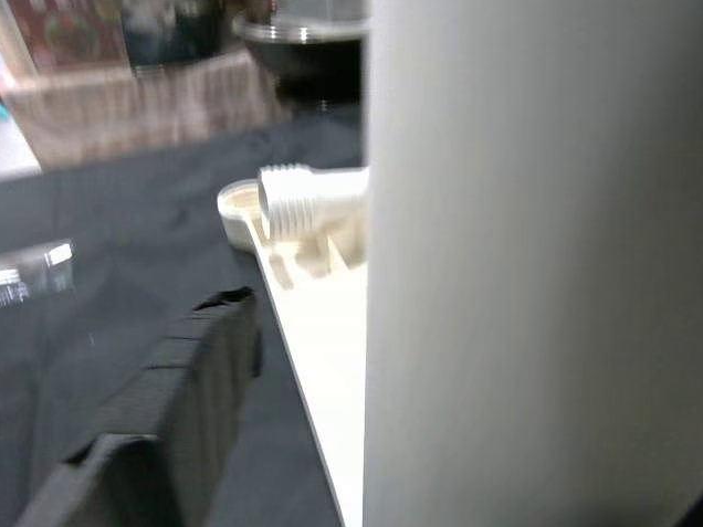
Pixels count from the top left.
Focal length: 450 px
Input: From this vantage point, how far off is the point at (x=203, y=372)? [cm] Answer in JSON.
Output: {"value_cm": 7.6}
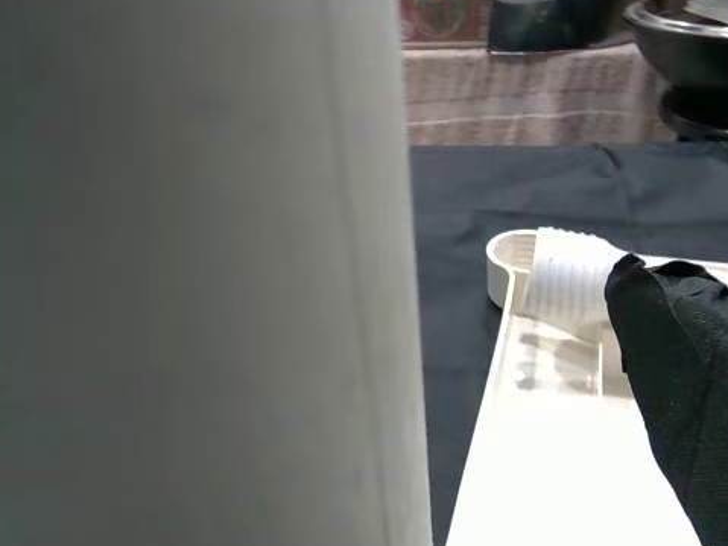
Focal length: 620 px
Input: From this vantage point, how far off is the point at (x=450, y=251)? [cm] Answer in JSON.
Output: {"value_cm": 45.1}
